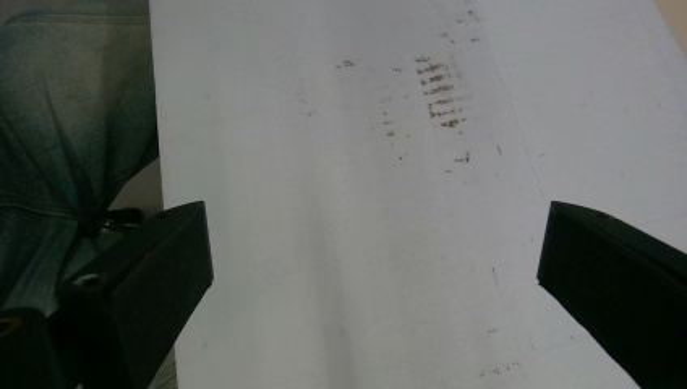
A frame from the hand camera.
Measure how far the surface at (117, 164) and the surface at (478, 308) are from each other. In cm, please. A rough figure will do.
45 cm.
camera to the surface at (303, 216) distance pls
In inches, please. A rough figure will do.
11 in.
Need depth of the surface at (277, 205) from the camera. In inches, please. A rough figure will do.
11 in.
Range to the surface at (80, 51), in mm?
387 mm.
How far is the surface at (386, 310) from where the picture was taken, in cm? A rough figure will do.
26 cm.
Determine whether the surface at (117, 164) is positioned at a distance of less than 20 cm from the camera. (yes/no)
No.
